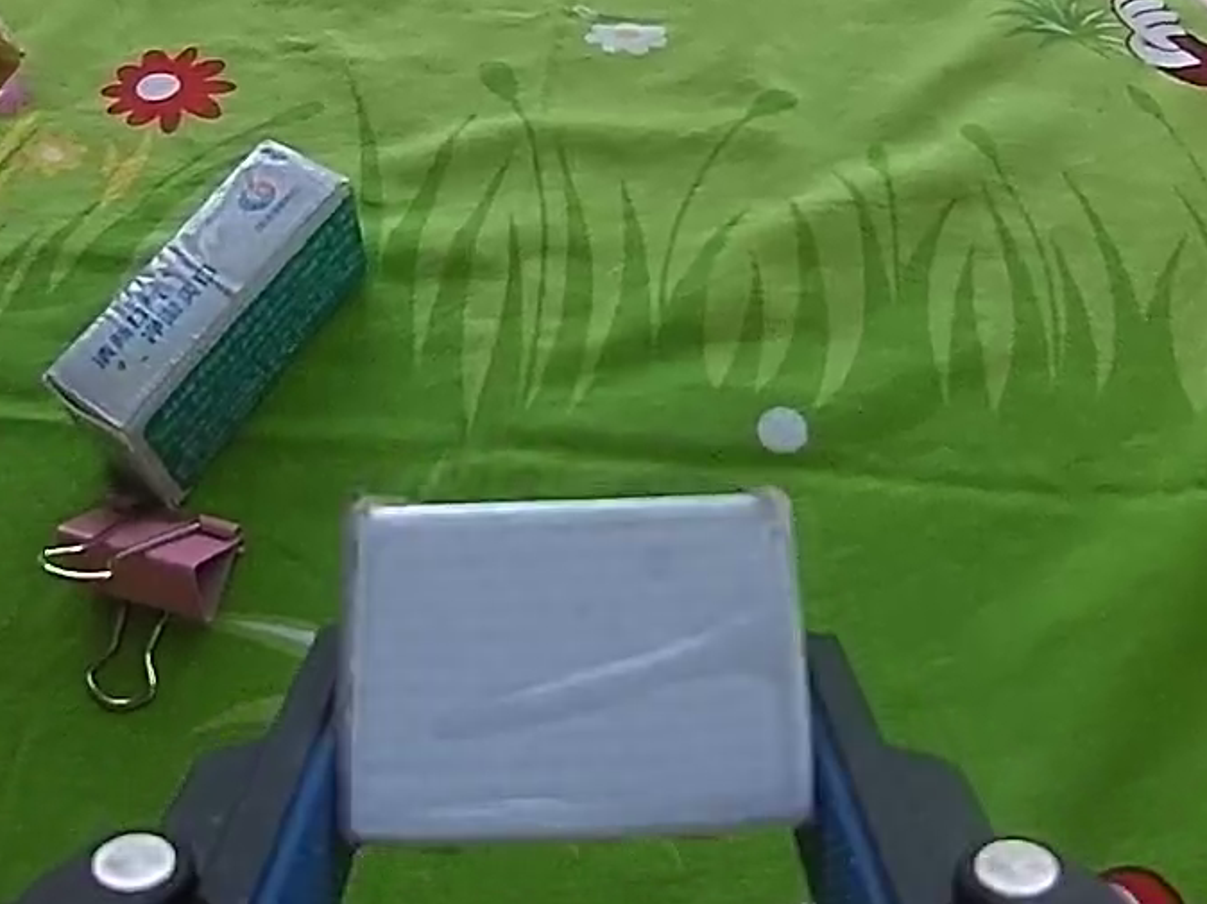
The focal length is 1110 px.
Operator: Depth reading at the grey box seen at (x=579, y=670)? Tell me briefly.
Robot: Estimated at 3.9in.
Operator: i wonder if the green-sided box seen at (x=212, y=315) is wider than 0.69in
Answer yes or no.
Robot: Yes
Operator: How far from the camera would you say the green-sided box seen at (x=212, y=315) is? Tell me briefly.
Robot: 7.8in from the camera.
